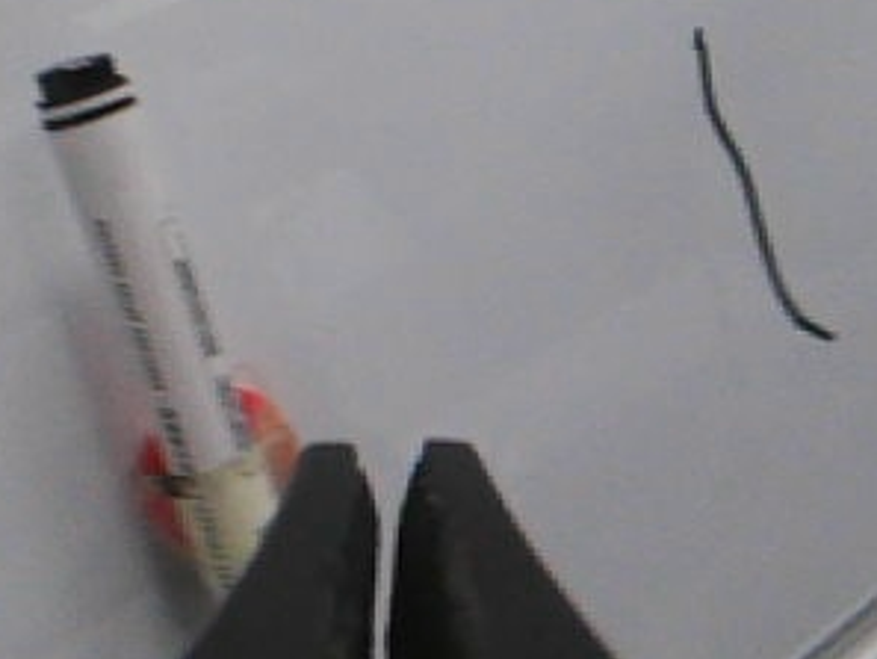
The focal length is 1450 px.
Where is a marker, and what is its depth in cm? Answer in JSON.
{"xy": [217, 480], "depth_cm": 23.9}
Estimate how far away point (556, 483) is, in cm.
29.9
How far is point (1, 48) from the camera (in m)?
0.243
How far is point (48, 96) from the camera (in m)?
0.231
